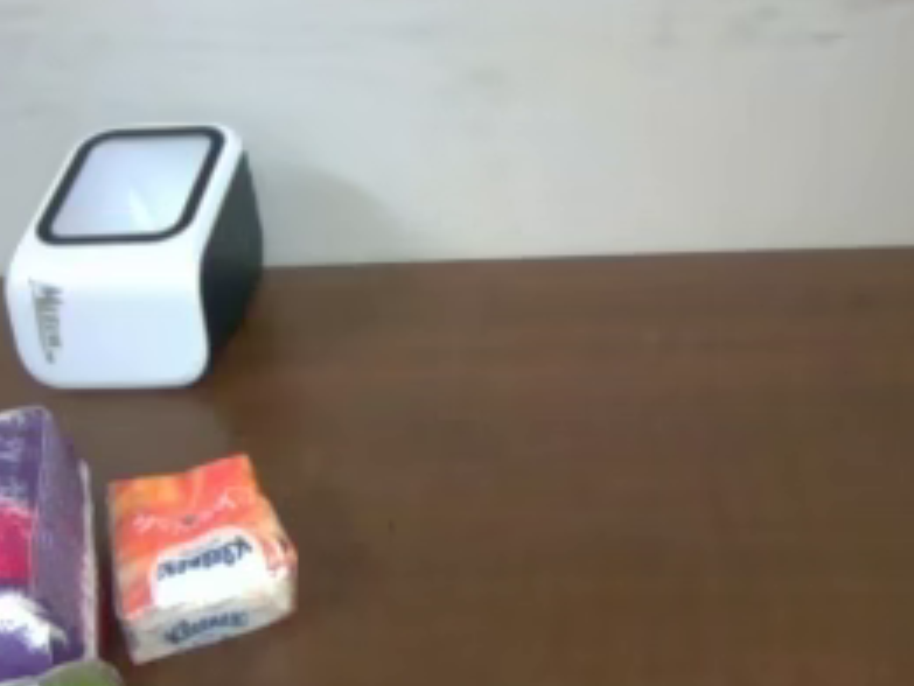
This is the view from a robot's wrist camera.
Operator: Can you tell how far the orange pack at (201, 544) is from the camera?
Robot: 371 millimetres
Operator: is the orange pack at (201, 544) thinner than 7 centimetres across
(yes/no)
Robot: Yes
